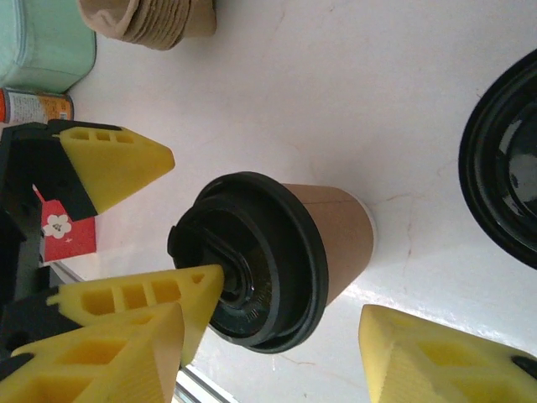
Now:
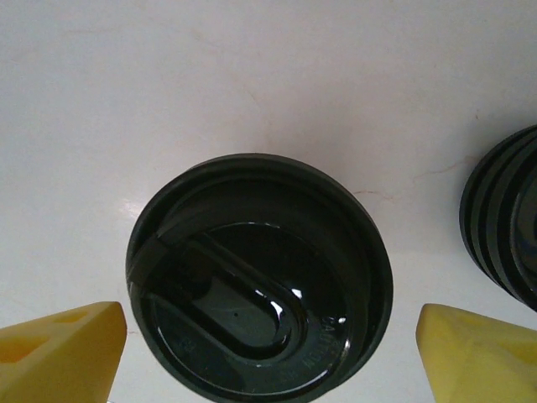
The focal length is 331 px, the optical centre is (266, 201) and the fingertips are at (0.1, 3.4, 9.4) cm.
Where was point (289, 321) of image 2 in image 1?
[243, 281]
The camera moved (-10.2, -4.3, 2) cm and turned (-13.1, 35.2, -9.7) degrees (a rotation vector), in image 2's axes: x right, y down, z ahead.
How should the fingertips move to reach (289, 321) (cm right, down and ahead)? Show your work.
Match in image 1: (243, 281)
Lens distortion: small
With the camera's turn undone = (243, 281) rotated by (13.1, -35.2, 9.7) degrees = (-10, 186)
Shift in x = -10 - 289 = -299 px
Pixels from centre = -10 - 266 = -276 px
Depth = (focal length × move right - pixels from centre × move ahead) / shift = (331 × (-10.2) - (-276) × 2) / (-299) = (-3376.2 - (-552)) / (-299) = -2824.2 / (-299) = 9.4 cm
Right of the camera = (x - centre x) × depth / focal length = (289 - 266) × 9.4 / 331 = 0.7 cm
Down from the camera = (y - centre y) × depth / focal length = (321 - 201) × 9.4 / 331 = 3.4 cm
Offset = (right, down, depth) - fingertips = (0.7, 3.4, 9.4) - (0.1, 3.4, 9.4) = (0.6, 0.0, 0.0) cm
If I closed now, would that point be between the fingertips? yes
